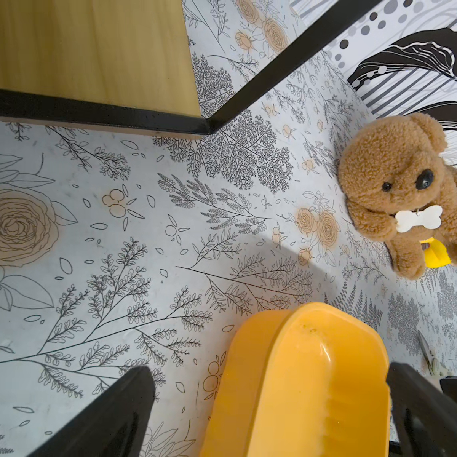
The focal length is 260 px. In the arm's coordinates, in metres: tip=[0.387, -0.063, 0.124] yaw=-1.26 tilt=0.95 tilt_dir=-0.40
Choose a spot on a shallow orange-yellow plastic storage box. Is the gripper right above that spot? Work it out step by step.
Shallow orange-yellow plastic storage box: pixel (302, 402)
Spot straight below the gripper: (155, 333)
Error right in the picture ≈ 0.143 m
Error up in the picture ≈ -0.073 m
Picture right, in the arm's axes = (cos(yaw), sin(yaw)) = (cos(-1.26), sin(-1.26)) = (0.306, -0.952)
Picture up, in the arm's axes = (-sin(yaw), cos(yaw)) = (0.952, 0.306)
Move = error right × picture right + error up × picture up = 0.143 × (0.306, -0.952) + (-0.073) × (0.952, 0.306) = (-0.026, -0.158) m
Target = tip + move = (0.387, -0.063) + (-0.026, -0.158) = (0.361, -0.221) m
Length of the move = √((-0.026)² + (-0.158)²) = 0.160 m
Lined up (within 0.02 m)? 0.160 ≥ 0.02, so no
